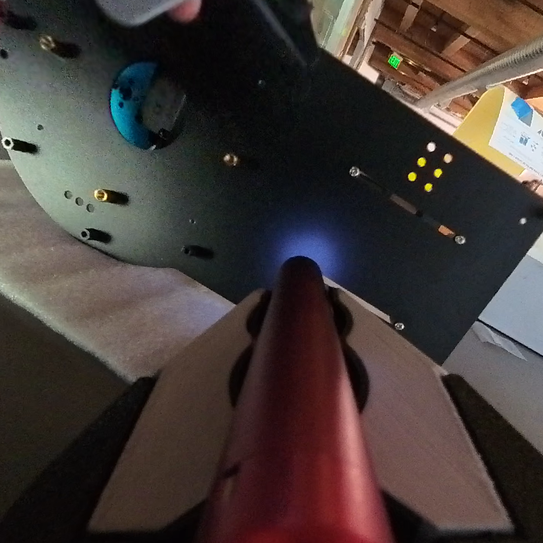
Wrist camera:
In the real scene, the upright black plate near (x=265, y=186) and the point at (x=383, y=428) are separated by 16.4 centimetres, point to point.
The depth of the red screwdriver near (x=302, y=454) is 5.0 centimetres.
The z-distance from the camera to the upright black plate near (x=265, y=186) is 22.0 centimetres.
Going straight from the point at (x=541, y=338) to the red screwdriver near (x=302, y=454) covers 48.8 centimetres.
